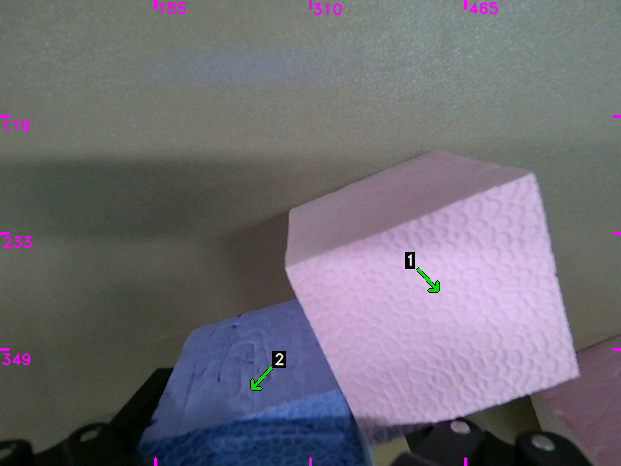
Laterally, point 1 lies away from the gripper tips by 4 cm right.
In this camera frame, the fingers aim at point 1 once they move up.
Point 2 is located 5 cm from the end effector's fingertips.
